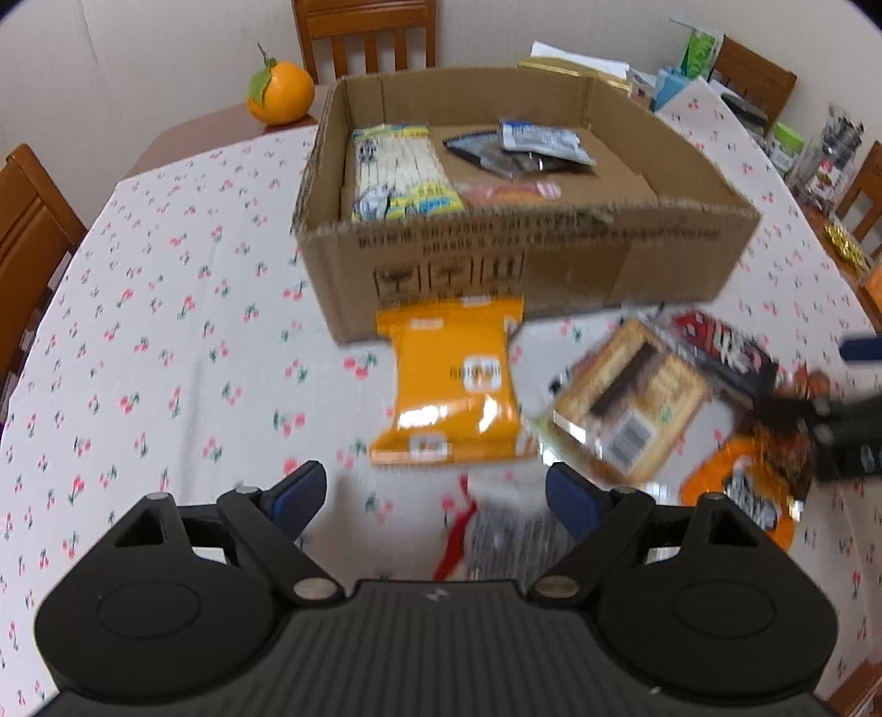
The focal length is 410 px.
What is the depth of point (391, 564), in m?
0.157
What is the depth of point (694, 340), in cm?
19.1
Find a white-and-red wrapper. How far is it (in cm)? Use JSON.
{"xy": [485, 529], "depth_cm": 16.5}
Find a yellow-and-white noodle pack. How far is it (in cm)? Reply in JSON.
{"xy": [397, 171], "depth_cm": 25.5}
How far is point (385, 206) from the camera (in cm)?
22.6
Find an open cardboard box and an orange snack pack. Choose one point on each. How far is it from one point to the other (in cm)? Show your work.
Open cardboard box: at (528, 265), depth ≈ 18.3 cm
Orange snack pack: at (454, 386), depth ≈ 17.1 cm
Gap in the image plane ≈ 6.6 cm
Depth gap = 18.3 - 17.1 = 1.2 cm
Straight-line distance = √(gap in the image plane² + depth gap²) = √(6.6² + 1.2²) = 6.7 cm
